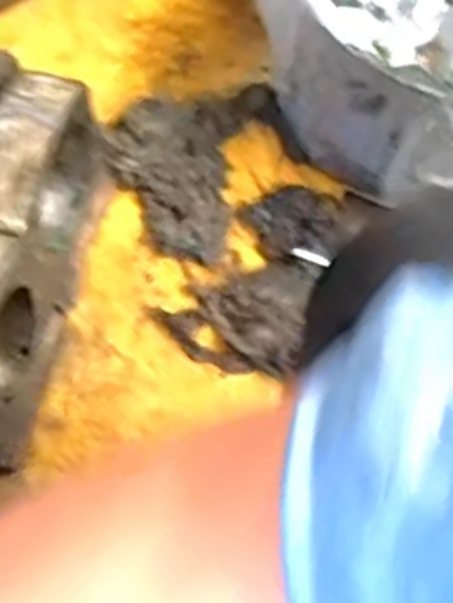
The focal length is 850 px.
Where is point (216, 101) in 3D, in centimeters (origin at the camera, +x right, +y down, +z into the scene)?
(-1.3, -21.5, 94.7)

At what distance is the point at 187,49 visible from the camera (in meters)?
1.022

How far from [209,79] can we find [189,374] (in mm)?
366

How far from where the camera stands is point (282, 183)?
93.7cm

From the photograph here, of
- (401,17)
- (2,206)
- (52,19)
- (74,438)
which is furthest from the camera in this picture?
(52,19)

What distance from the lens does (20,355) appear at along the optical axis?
77.6cm

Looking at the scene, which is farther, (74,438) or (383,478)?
(74,438)

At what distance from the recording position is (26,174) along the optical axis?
708 millimetres

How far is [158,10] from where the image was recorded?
1.053 metres

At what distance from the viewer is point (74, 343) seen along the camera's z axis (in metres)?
0.838

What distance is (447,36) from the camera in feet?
2.876

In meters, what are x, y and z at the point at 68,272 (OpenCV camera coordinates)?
(-0.157, -0.028, 0.837)

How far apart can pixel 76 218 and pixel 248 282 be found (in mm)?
183

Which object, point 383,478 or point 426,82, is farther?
point 426,82

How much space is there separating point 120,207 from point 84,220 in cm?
6.6

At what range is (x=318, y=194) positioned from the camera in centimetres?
93.0

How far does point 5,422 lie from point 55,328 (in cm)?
11.6

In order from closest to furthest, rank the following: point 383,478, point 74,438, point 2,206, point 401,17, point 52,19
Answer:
point 383,478 < point 2,206 < point 74,438 < point 401,17 < point 52,19

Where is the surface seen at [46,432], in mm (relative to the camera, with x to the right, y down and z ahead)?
(-175, 128, 805)

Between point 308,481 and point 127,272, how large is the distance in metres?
0.710

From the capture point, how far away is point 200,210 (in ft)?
2.953

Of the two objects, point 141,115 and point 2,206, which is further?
point 141,115

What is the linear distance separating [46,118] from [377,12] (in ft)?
1.208
